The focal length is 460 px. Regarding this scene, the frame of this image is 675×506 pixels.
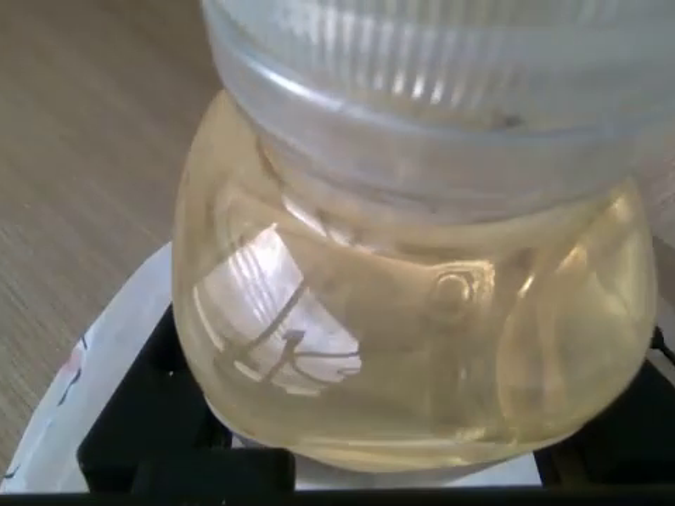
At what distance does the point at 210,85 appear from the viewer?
1.235ft

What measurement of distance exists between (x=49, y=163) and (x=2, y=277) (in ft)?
0.297

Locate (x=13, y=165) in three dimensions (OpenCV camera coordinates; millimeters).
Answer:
(-229, -62, 310)

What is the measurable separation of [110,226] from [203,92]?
14.2 cm

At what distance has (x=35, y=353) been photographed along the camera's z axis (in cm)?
25.6

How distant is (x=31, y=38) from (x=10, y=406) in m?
0.304

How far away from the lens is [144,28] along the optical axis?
394mm

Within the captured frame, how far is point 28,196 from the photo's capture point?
30.1cm

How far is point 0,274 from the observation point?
0.273 m

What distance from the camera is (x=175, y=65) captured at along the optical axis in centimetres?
38.0

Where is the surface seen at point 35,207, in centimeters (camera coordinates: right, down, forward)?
(-20.4, -3.1, 29.8)

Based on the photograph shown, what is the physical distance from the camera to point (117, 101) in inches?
13.85

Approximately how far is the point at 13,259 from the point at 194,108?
0.563 ft

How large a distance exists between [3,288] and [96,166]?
0.104m

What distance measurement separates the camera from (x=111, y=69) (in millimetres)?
367

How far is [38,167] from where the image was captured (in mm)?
313

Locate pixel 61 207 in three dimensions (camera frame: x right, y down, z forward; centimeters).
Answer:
(-18.9, -3.1, 30.1)

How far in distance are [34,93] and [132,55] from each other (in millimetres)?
84
